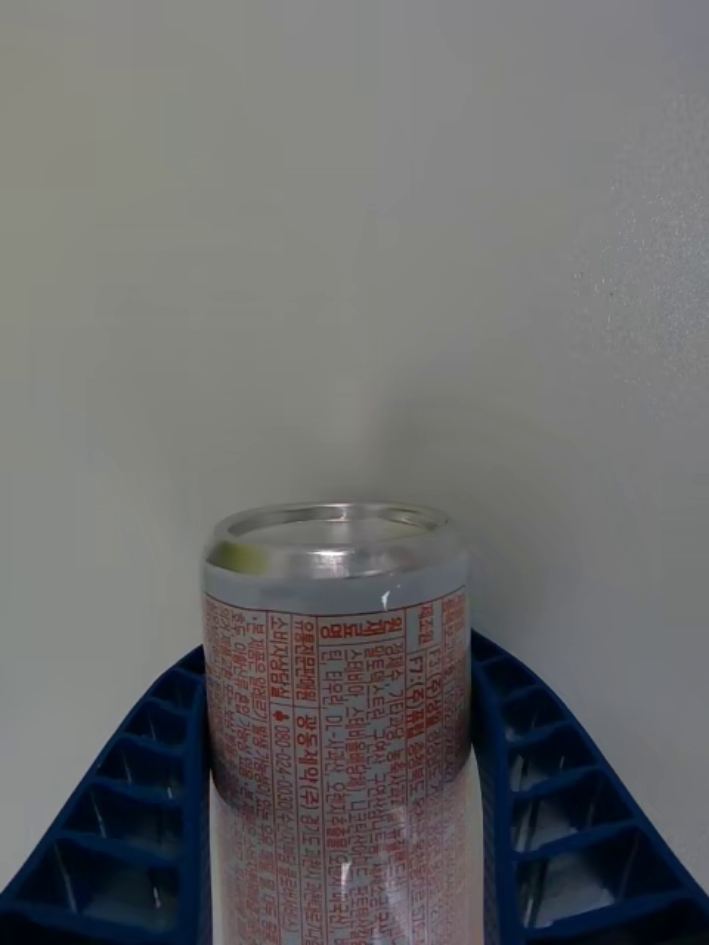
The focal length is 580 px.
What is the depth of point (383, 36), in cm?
12.7
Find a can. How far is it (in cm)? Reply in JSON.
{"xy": [338, 677], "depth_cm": 9.3}
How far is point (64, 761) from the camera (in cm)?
19.5
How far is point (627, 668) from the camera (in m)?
0.123
